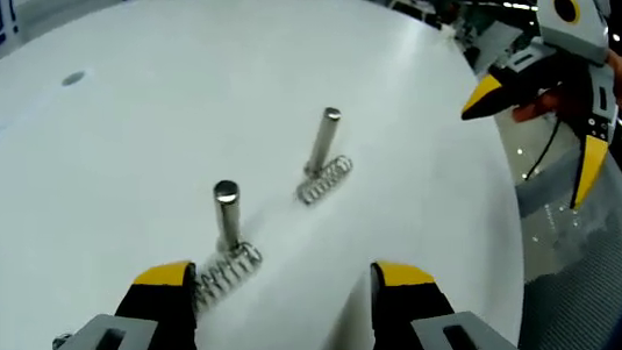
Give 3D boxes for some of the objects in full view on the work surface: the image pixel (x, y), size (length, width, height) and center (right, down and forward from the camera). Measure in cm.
silver metal pin: [226, 192], [1.2, 1.1, 5.8], [-4.2, 2.7, 12.0] cm

